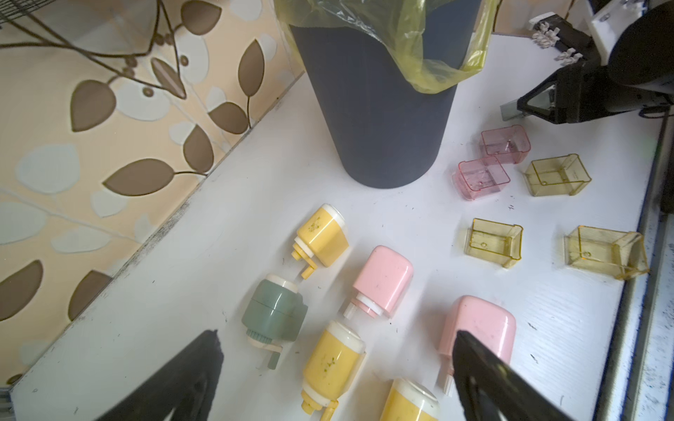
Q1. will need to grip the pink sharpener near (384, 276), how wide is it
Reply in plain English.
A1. I'd put it at 0.054 meters.

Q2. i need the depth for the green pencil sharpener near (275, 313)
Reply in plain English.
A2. Maybe 0.286 meters.

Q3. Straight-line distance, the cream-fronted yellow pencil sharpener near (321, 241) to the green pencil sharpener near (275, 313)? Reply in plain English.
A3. Close to 0.101 meters.

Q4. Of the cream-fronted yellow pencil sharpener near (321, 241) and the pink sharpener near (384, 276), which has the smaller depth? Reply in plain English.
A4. The pink sharpener is closest.

